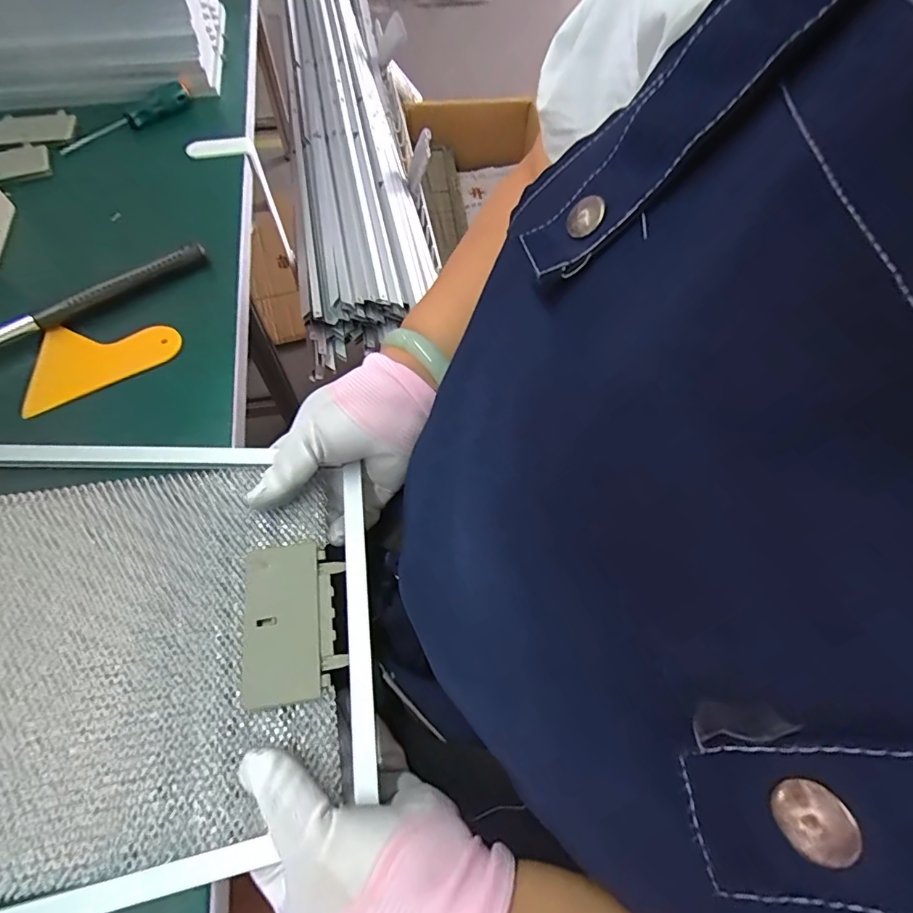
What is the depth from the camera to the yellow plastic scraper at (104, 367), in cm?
36.5
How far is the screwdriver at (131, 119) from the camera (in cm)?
51.1
